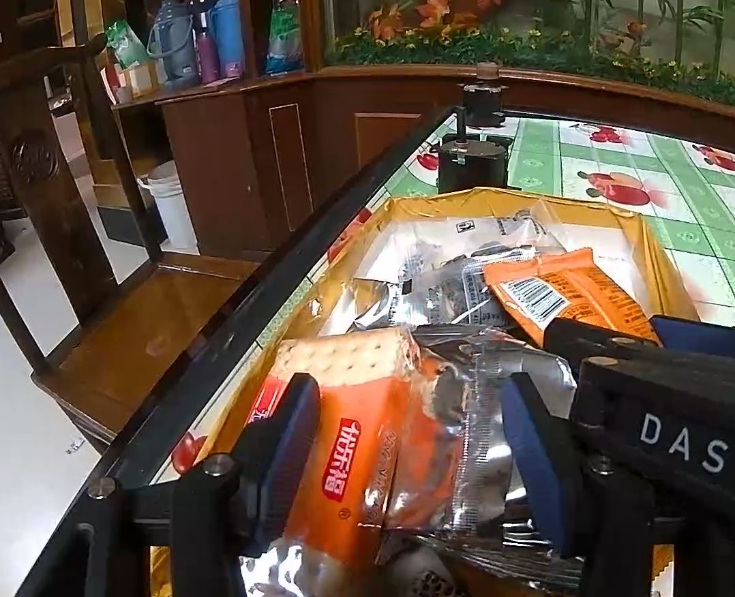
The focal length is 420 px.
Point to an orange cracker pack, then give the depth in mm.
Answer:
(367, 427), 126 mm

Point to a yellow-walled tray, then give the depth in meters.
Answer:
(654, 250), 0.214 meters

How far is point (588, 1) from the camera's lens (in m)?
0.905

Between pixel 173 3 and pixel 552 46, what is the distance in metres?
1.361

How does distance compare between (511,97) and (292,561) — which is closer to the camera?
(292,561)

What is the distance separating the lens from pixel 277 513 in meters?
0.076

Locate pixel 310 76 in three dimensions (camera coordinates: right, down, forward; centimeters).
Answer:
(-20.5, -73.3, 125.3)

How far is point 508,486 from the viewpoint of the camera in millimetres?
111

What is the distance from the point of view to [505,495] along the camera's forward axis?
0.109 meters

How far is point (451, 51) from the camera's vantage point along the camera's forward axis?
44.64 inches

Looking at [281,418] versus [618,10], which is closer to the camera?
[281,418]

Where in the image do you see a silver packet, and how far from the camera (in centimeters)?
[483,400], 13.5 centimeters

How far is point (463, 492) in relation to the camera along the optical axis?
11.5cm

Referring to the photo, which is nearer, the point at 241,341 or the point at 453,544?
the point at 453,544

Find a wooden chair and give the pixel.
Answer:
[40,168]

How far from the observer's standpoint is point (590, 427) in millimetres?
81

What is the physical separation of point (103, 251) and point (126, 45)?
4.126ft

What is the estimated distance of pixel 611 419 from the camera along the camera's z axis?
0.076m

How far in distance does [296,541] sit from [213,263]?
2.611 ft

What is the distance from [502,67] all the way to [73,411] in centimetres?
137.1

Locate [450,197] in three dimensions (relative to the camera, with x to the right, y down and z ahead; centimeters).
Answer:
(5.8, -7.1, 28.6)
